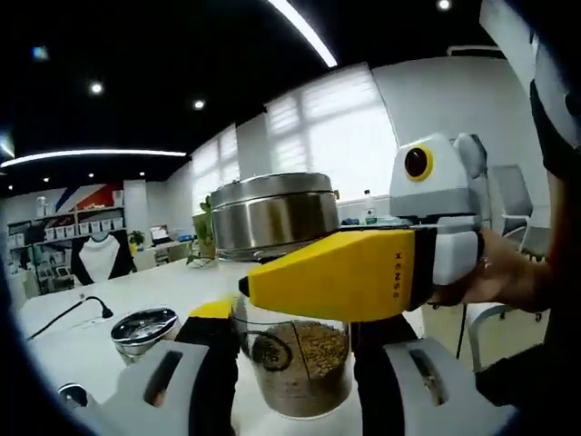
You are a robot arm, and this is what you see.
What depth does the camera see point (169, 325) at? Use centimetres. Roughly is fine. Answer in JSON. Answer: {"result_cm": 8}
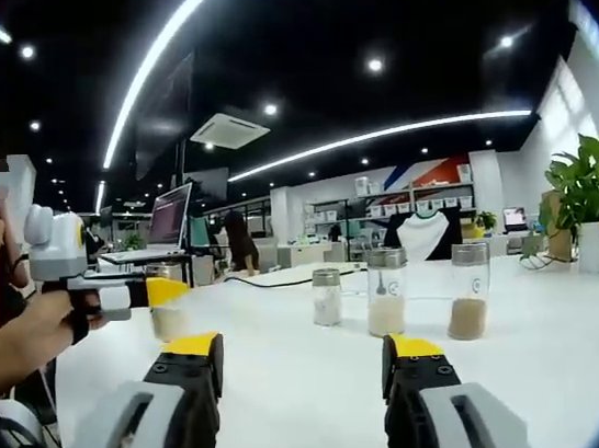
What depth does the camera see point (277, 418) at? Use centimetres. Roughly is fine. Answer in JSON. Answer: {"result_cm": 13}
